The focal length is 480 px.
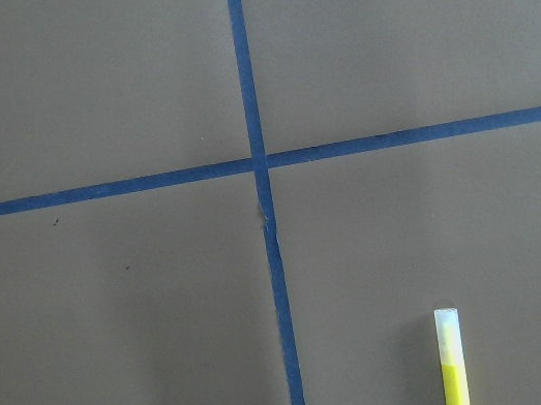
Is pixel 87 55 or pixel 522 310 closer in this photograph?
pixel 522 310

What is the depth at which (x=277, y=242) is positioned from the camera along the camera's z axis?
0.345 meters

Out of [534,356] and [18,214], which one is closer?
[534,356]

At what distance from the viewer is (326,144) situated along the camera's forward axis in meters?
0.344

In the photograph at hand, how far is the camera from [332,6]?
1.133ft

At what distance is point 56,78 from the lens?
1.196 feet

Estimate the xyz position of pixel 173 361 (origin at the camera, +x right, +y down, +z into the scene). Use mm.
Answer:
(-71, 116, 351)

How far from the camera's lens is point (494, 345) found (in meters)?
0.329

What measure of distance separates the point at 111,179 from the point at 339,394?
0.229 meters

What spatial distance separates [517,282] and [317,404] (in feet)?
0.539

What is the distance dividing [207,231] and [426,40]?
0.208 meters

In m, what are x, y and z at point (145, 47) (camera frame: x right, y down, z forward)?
(-0.093, -0.116, 0.358)

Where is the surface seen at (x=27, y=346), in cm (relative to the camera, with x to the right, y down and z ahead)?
(-18.3, 10.9, 36.2)

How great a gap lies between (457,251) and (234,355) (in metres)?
0.176

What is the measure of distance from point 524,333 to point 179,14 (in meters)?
0.336

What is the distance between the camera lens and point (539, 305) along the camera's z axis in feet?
1.071

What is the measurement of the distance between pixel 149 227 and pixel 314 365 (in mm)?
156

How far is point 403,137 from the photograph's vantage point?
1.109 ft

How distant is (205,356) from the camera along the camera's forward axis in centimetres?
34.9

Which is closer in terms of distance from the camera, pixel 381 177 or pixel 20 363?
pixel 381 177

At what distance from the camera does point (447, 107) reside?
336mm
